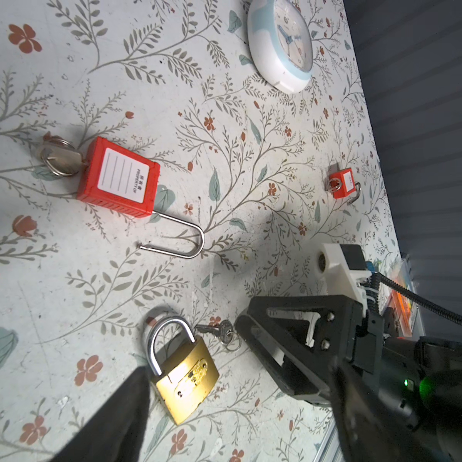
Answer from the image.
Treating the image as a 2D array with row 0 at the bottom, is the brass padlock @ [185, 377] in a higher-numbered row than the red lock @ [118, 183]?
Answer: no
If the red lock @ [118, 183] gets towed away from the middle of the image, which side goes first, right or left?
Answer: left
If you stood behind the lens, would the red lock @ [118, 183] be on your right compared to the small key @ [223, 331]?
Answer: no
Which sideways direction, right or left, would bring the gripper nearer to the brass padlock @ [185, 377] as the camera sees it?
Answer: left
